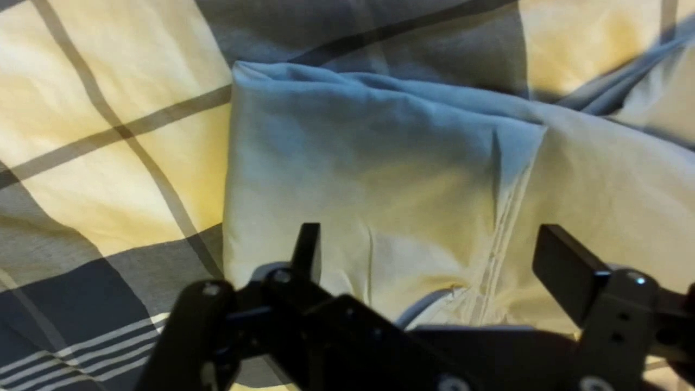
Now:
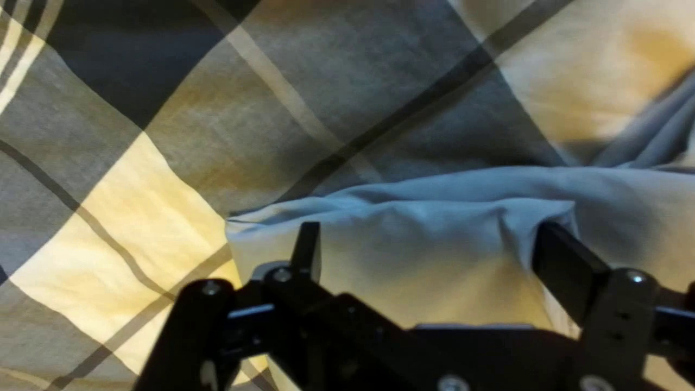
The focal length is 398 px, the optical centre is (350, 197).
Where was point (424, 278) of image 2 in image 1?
[409, 163]
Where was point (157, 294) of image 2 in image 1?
[108, 125]
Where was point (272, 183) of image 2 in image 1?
[291, 41]
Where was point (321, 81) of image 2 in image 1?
out of view
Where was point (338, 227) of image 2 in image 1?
[352, 100]
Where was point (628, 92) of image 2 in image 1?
[592, 61]
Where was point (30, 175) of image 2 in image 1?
out of view
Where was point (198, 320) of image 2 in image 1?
on the gripper
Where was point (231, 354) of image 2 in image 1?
on the gripper
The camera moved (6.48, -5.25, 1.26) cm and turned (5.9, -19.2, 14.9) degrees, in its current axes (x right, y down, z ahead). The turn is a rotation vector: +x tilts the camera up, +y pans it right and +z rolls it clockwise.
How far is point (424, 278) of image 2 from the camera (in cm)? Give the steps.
Same point in image 1: (409, 163)
Lens distortion: small
Corrected for the turn = (409, 163) rotated by (-5.9, 19.2, -14.9) degrees = (549, 168)
Disparity in x = 549 - 424 = 125 px
Pixels from centre = 549 - 350 = 199 px
Depth = (focal length · move right - pixels from centre · move ahead) / disparity = (398 · 6.48 - 199 · 1.26) / 125 = (2579.04 - 250.74) / 125 = 2328.3 / 125 = 18.6 cm
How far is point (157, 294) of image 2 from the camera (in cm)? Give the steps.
Same point in image 1: (108, 125)
Lens distortion: small
Corrected for the turn = (108, 125) rotated by (-5.9, 19.2, -14.9) degrees = (261, 213)
Disparity in x = 261 - 157 = 104 px
Pixels from centre = 261 - 350 = -89 px
Depth = (focal length · move right - pixels from centre · move ahead) / disparity = (398 · 6.48 - (-89) · 1.26) / 104 = (2579.04 - (-112.14)) / 104 = 2691.18 / 104 = 25.9 cm
